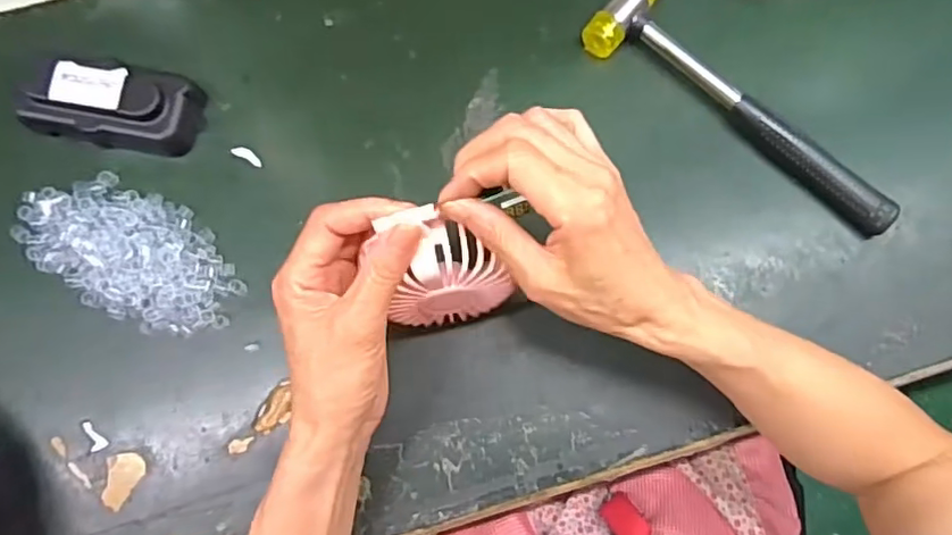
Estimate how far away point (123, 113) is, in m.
0.39
